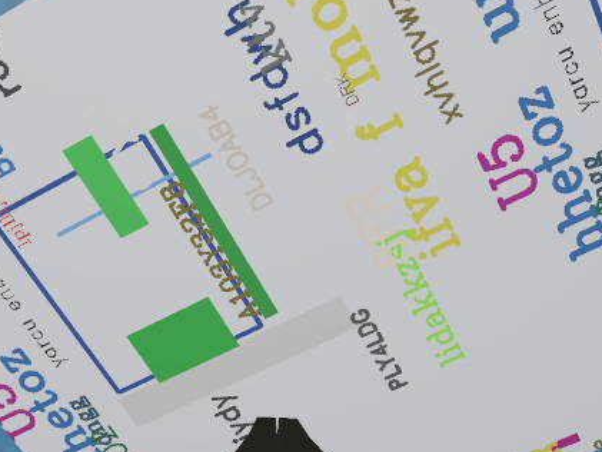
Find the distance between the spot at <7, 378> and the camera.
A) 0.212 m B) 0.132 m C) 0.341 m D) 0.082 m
A) 0.212 m
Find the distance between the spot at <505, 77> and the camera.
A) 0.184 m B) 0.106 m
A) 0.184 m
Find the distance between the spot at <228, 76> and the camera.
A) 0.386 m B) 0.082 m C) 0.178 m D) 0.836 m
C) 0.178 m
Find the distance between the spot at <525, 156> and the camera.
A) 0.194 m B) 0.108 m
A) 0.194 m
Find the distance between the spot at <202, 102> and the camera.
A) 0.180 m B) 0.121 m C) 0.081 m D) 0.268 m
A) 0.180 m
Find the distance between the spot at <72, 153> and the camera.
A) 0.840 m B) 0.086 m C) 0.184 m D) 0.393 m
C) 0.184 m
